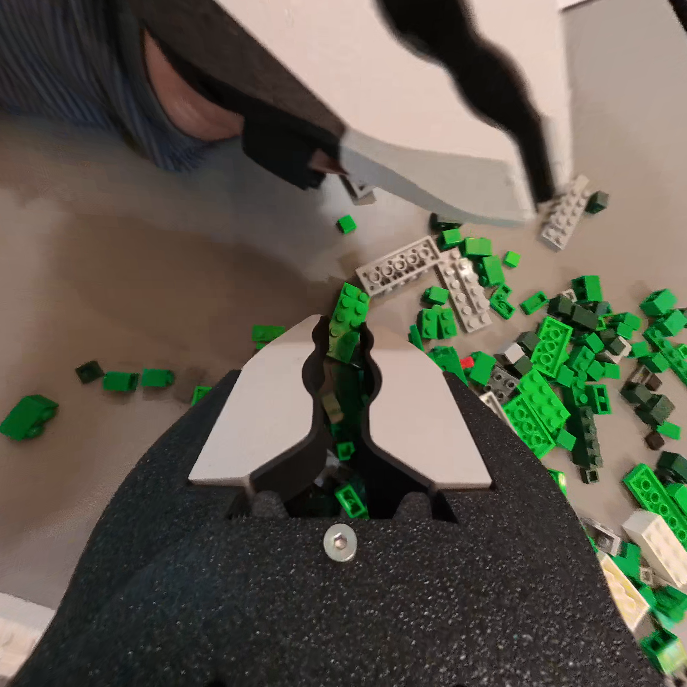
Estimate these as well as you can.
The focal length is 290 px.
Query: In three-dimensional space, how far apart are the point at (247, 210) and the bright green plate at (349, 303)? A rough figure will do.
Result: Looks like 8 centimeters.
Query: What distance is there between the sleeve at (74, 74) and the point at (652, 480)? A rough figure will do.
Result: About 33 centimeters.
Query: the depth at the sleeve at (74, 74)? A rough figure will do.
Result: About 11 centimeters from the camera.
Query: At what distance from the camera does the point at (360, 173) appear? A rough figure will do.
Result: I'd estimate 8 centimeters.
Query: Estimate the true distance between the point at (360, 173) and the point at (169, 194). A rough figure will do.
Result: Around 12 centimeters, point to point.
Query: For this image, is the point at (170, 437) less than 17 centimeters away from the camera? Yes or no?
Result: yes
